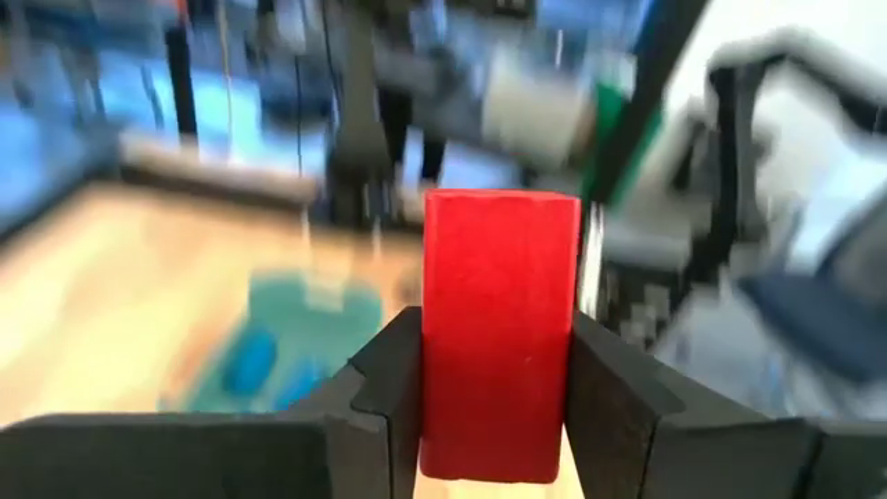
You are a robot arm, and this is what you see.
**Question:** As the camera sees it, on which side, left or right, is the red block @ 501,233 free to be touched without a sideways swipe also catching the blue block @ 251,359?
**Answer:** right

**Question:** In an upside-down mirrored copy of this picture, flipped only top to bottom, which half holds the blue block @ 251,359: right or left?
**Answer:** left

